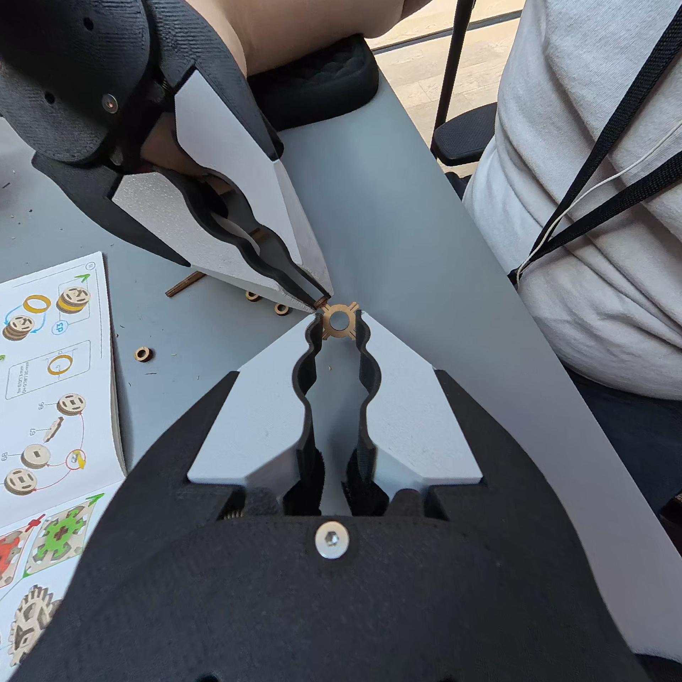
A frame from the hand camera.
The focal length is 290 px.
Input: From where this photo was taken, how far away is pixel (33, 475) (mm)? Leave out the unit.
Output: 146
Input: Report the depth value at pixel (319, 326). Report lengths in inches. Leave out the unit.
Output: 5
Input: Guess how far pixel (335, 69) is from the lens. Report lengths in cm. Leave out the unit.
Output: 23
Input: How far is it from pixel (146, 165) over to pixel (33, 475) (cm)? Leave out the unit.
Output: 17
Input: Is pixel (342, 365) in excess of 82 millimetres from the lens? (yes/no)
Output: yes
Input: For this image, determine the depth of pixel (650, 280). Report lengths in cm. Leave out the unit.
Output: 18
